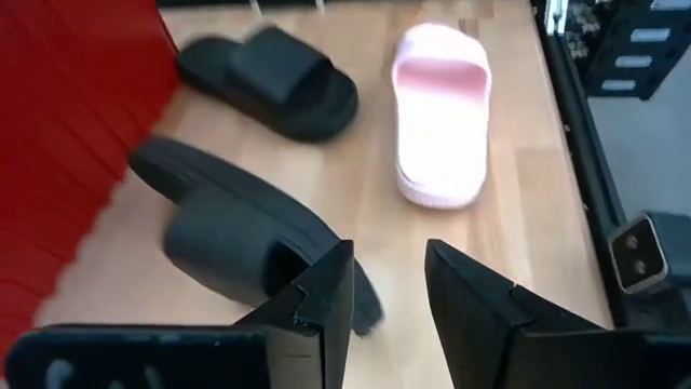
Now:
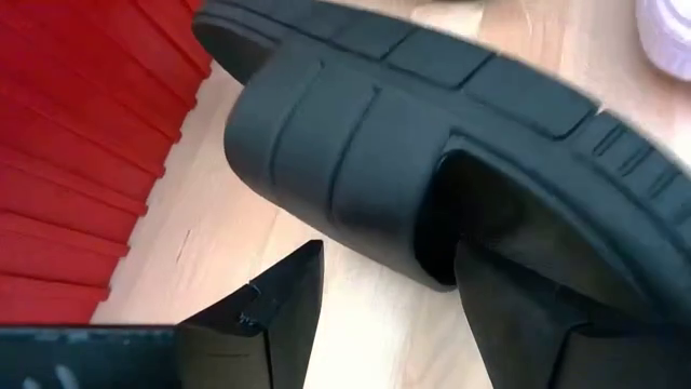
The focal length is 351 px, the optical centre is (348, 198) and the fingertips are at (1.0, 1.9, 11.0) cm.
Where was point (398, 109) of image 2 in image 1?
[252, 223]
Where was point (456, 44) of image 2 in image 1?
[278, 194]
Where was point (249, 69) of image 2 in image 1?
[177, 194]
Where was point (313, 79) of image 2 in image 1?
[220, 208]
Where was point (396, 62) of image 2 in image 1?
[256, 201]
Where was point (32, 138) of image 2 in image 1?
out of view
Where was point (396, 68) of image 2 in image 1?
[254, 204]
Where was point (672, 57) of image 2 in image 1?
[414, 196]
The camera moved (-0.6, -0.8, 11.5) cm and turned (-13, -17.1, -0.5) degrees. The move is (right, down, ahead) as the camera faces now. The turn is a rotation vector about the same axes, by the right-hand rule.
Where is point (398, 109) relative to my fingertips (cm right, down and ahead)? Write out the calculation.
Same point in image 1: (252, 223)
Lens distortion: small
Without the rotation = (252, 223) rotated by (13, 17.1, 0.5) degrees = (359, 142)
Parallax in x = 359 − 398 = -39 px
Pixels from centre = 359 − 348 = 11 px
Depth = (focal length × move right − pixels from centre × move ahead) / parallax = (351 × (-0.6) − 11 × 11.5) / (-39) = (-210.6 − 126.5) / (-39) = -337.1 / (-39) = 8.6 cm
Right of the camera = (x − centre x) × depth / focal length = (398 − 348) × 8.6 / 351 = 1.2 cm
Down from the camera = (y − centre y) × depth / focal length = (109 − 198) × 8.6 / 351 = -2.2 cm
From the fingertips = (right, down, depth) − fingertips = (1.2, -2.2, 8.6) − (1.0, 1.9, 11.0) = (0.2, -4.1, -2.4) cm
Would closing now pinch that exact spot? no
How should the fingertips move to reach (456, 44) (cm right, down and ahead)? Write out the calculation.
Same point in image 1: (278, 194)
Lens distortion: small
Without the rotation = (278, 194) rotated by (13, 17.1, 0.5) degrees = (384, 113)
Parallax in x = 384 − 456 = -72 px
Pixels from centre = 384 − 348 = 36 px
Depth = (focal length × move right − pixels from centre × move ahead) / parallax = (351 × (-0.6) − 36 × 11.5) / (-72) = (-210.6 − 414) / (-72) = -624.6 / (-72) = 8.7 cm
Right of the camera = (x − centre x) × depth / focal length = (456 − 348) × 8.7 / 351 = 2.7 cm
Down from the camera = (y − centre y) × depth / focal length = (44 − 198) × 8.7 / 351 = -3.8 cm
From the fingertips = (right, down, depth) − fingertips = (2.7, -3.8, 8.7) − (1.0, 1.9, 11.0) = (1.7, -5.7, -2.3) cm
Would closing now pinch that exact spot? no
